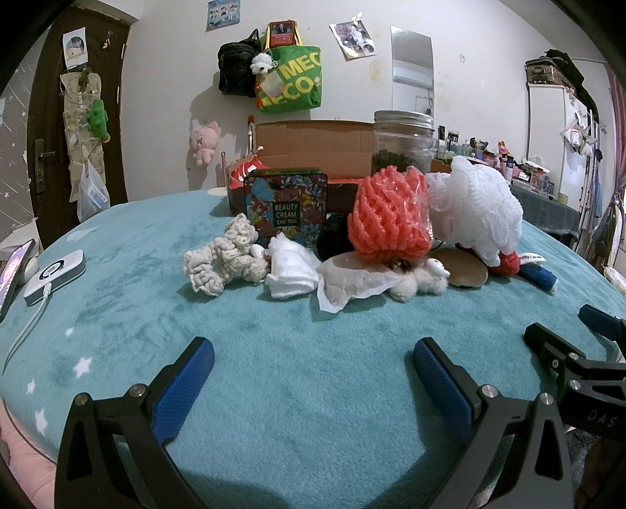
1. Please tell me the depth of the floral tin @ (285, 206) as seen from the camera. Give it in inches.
7.5 in
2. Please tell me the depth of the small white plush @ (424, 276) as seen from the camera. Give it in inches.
5.8 in
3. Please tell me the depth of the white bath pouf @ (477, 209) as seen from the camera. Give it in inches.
5.2 in
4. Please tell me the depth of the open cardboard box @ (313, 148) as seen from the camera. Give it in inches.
18.9 in
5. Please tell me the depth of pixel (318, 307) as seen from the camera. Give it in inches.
5.5 in
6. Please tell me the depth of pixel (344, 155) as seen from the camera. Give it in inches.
19.4 in
